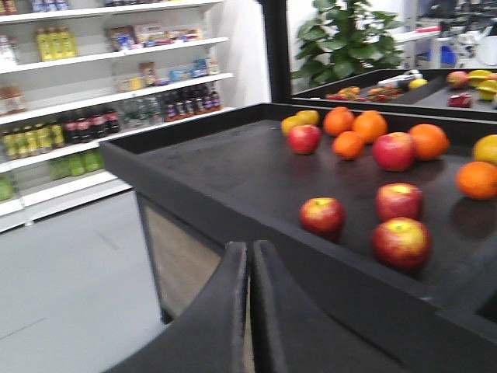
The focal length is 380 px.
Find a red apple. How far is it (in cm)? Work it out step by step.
Position in the image: (323, 213)
Edges: (300, 209), (343, 223)
Apparent size = sqrt((343 - 300)^2 + (223 - 209)^2) = 45 px
Actual size: about 7.3 cm
Distance = focal length * actual size / apparent size = 380 * 7.3 / 45 = 61.6 cm
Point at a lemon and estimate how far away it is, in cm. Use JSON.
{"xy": [485, 147], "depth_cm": 82.6}
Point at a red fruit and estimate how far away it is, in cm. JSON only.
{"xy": [399, 200], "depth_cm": 64.4}
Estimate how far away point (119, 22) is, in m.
3.072
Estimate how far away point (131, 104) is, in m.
3.223
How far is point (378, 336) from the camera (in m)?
0.474
